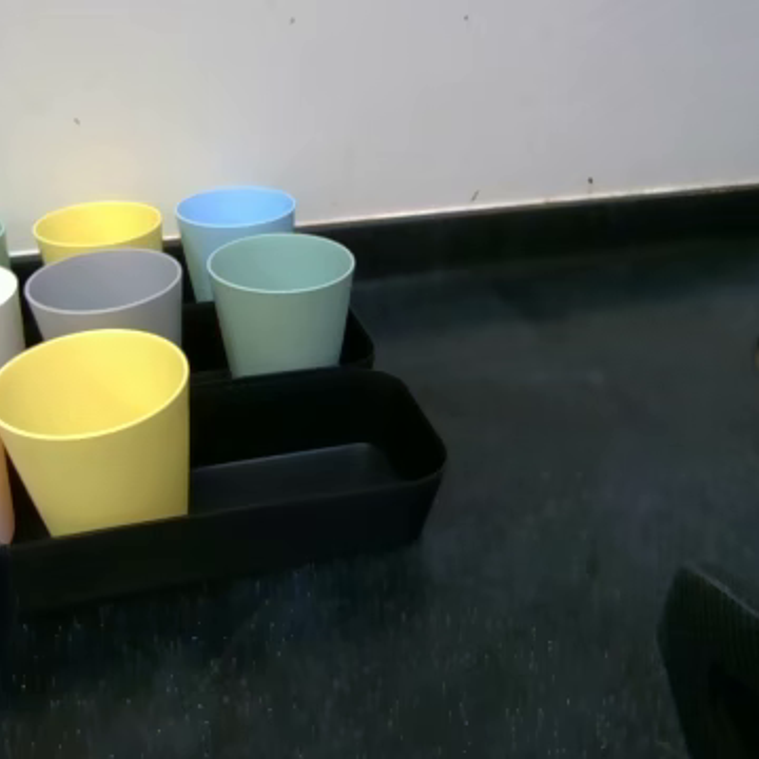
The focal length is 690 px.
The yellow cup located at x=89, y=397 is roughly six centimetres across.
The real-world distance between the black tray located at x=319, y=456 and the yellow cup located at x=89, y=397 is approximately twelve centimetres.
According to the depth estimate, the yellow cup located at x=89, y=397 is twenty-nine centimetres from the camera.
